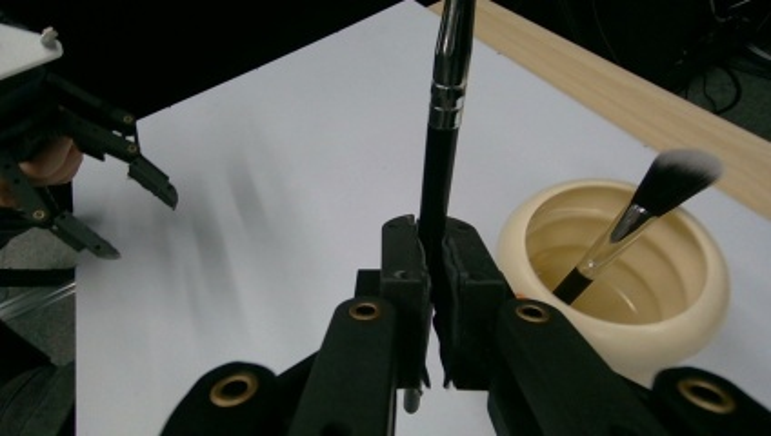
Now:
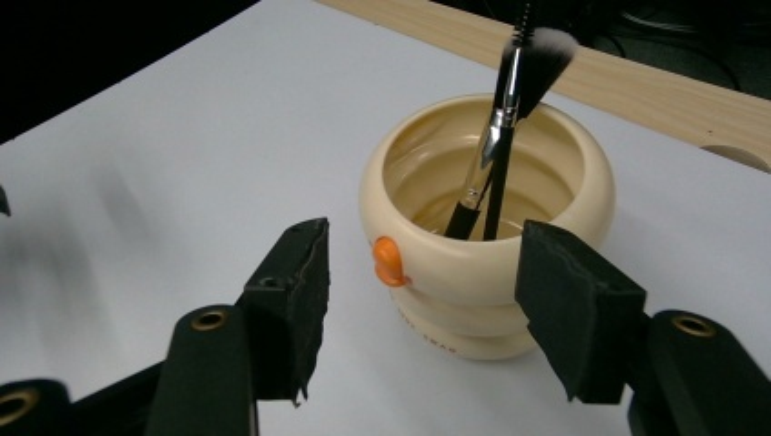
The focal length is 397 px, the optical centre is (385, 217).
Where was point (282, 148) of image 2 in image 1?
[400, 162]
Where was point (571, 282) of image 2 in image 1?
on the gripper
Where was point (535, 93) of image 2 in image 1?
[674, 200]
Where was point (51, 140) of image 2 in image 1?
[197, 112]
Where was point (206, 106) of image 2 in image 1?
[332, 106]
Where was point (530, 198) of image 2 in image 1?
[635, 270]
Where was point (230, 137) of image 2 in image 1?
[352, 141]
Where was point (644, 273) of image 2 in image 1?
[731, 359]
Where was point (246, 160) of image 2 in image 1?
[366, 167]
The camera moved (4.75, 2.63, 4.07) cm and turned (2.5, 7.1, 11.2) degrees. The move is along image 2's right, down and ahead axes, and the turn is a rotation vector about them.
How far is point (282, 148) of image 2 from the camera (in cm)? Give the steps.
Match in image 1: (400, 162)
Lens distortion: small
Without the rotation = (400, 162) rotated by (-2.5, -7.1, -11.2) degrees = (342, 182)
Parallax in x = 342 - 282 = 60 px
Pixels from centre = 342 - 385 = -43 px
Depth = (focal length * move right - pixels from centre * move ahead) / parallax = (397 * 4.75 - (-43) * 4.07) / 60 = (1885.75 - (-175.01)) / 60 = 2060.76 / 60 = 34.3 cm
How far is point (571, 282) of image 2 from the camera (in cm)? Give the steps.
Match in image 1: it moves with the camera, so can't triangulate
Depth: about 7.6 cm
